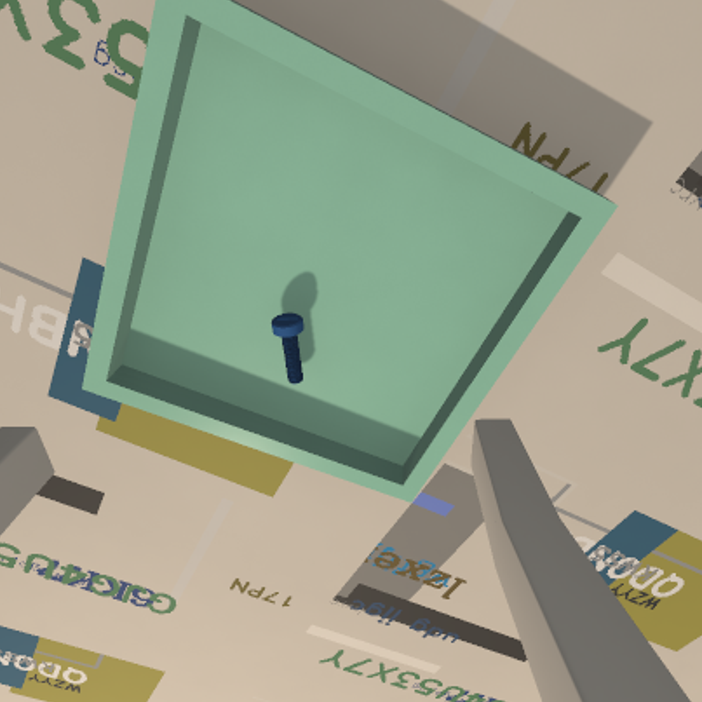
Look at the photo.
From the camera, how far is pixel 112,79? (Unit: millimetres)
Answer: 151 millimetres.
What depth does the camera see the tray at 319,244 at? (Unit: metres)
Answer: 0.168 metres.
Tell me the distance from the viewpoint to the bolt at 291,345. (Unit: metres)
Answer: 0.181 metres.
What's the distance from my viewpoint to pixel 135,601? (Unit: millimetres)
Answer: 293 millimetres.
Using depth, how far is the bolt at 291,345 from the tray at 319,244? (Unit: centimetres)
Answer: 3.9 centimetres.
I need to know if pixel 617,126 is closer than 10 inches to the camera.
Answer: Yes.
